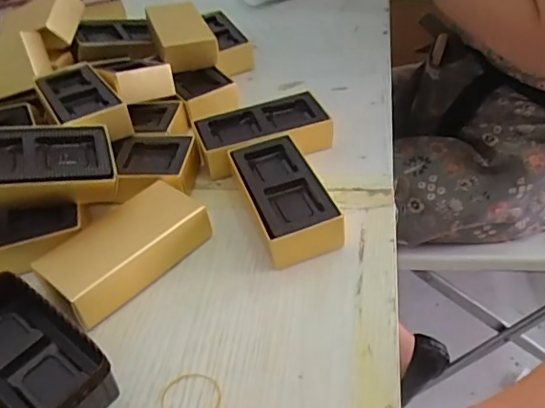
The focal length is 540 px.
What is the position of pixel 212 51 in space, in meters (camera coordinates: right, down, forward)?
(-0.062, -0.157, 0.553)

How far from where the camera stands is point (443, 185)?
712mm

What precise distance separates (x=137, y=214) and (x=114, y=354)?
0.109 meters

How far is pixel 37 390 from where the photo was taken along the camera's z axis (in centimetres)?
31.4

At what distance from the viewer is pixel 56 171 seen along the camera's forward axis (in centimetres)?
40.3

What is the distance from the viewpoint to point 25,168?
0.400 metres

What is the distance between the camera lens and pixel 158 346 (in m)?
0.349

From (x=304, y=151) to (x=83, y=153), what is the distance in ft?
0.606

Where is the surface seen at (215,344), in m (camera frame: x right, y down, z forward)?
(-0.037, 0.091, 0.347)

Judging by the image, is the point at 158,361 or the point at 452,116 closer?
the point at 158,361

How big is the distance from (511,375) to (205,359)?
92.3 centimetres

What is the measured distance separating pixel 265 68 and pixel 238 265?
0.964 ft

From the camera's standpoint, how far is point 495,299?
1.234 metres

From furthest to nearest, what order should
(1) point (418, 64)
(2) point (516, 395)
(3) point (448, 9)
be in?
(1) point (418, 64), (3) point (448, 9), (2) point (516, 395)

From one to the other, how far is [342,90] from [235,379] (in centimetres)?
33.9

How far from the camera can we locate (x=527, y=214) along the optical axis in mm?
726

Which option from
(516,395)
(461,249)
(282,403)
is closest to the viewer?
(516,395)

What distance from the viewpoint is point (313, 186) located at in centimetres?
40.5

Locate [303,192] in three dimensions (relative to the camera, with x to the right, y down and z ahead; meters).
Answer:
(0.024, -0.009, 0.404)

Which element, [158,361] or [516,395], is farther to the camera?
[158,361]

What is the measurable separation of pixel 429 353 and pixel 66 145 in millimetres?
722

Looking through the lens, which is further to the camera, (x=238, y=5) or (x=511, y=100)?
(x=238, y=5)

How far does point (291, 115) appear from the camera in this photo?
487mm
